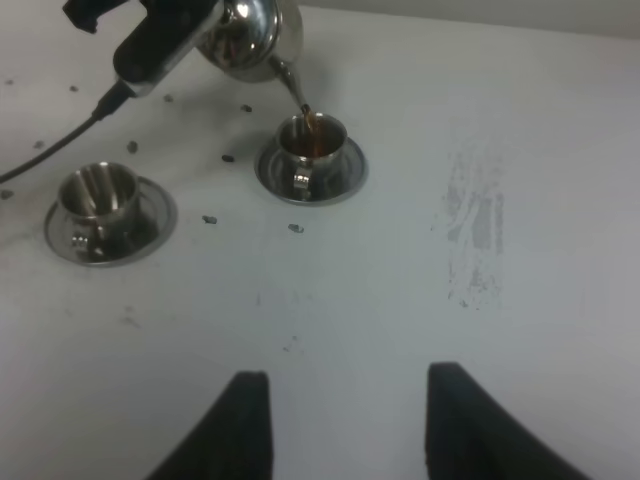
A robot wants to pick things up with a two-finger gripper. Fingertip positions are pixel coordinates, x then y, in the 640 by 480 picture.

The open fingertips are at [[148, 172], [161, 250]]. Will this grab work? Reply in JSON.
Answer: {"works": false, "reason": "slips"}

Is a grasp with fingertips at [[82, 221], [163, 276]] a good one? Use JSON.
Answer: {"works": false, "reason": "finger_hits_object"}

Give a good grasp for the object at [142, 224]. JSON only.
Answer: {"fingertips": [[50, 237], [162, 200]]}

